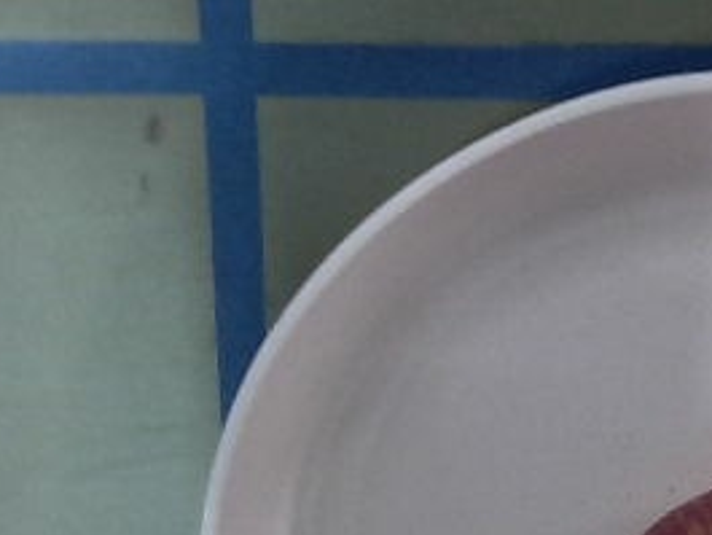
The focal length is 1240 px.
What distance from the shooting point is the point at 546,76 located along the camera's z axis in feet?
0.77

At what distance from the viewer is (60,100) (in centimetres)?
24.5

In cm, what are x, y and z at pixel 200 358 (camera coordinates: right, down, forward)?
(-3.1, 1.9, 25.4)

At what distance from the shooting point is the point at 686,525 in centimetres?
22.0

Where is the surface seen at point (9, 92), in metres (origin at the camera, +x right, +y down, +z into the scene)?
(-0.064, -0.032, 0.245)

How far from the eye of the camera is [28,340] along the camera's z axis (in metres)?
0.26

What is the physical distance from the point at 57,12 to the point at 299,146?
50mm

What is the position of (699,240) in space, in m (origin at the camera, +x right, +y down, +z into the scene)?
(0.065, -0.005, 0.231)

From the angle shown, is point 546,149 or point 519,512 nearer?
point 546,149

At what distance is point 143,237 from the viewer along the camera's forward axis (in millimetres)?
249

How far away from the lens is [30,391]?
258 mm

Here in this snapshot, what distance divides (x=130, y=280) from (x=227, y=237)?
21mm

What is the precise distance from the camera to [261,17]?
237 mm

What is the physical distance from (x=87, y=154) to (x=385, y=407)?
0.07 metres

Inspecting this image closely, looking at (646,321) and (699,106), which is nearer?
(699,106)

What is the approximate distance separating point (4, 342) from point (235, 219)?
54 mm

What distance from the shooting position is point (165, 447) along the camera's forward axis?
0.849 ft

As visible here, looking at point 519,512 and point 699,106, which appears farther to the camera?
point 519,512

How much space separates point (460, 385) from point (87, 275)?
0.08 meters

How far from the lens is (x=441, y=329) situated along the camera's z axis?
0.780 ft

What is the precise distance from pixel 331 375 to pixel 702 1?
9.8cm
